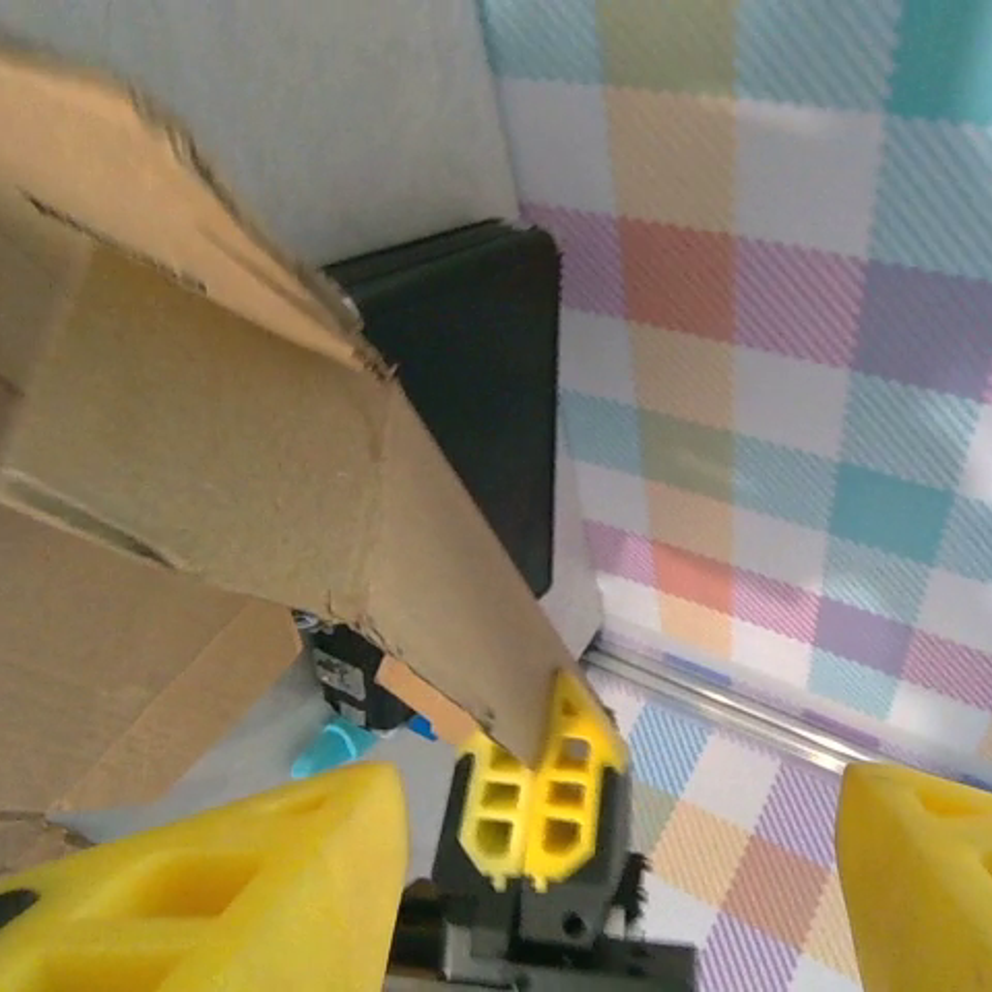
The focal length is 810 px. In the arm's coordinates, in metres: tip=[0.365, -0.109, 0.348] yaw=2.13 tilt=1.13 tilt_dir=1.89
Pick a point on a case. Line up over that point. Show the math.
Case: pixel (474, 352)
Spot straight below the gripper: left of the picture
Gap right in the picture ≈ 0.307 m
Gap up in the picture ≈ -0.146 m
Picture right, in the arm's axes = (cos(yaw), sin(yaw)) = (cos(2.13), sin(2.13)) = (-0.531, 0.848)
Picture up, in the arm's axes = (-sin(yaw), cos(yaw)) = (-0.848, -0.531)
Move = gap right · picture right + gap up · picture up = 0.307 · (-0.531, 0.848) + (-0.146) · (-0.848, -0.531) = (-0.039, 0.338) m
New position = tip + move = (0.365, -0.109) + (-0.039, 0.338) = (0.326, 0.229) m
Length of the move = √((-0.039)² + 0.338²) = 0.340 m
Lined up before the move (within 0.02 m)? 0.340 ≥ 0.02, so no
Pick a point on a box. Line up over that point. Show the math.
Box: pixel (174, 476)
Spot straight below the gripper: left of the picture
Gap right in the picture ≈ 0.008 m
Gap up in the picture ≈ 0.020 m
Picture right, in the arm's axes = (cos(yaw), sin(yaw)) = (cos(2.13), sin(2.13)) = (-0.531, 0.848)
Picture up, in the arm's axes = (-sin(yaw), cos(yaw)) = (-0.848, -0.531)
Move = gap right · picture right + gap up · picture up = 0.008 · (-0.531, 0.848) + 0.020 · (-0.848, -0.531) = (-0.021, -0.004) m
New position = tip + move = (0.365, -0.109) + (-0.021, -0.004) = (0.344, -0.113) m
Length of the move = √((-0.021)² + (-0.004)²) = 0.021 m
Lined up before the move (within 0.02 m)? 0.021 ≥ 0.02, so no
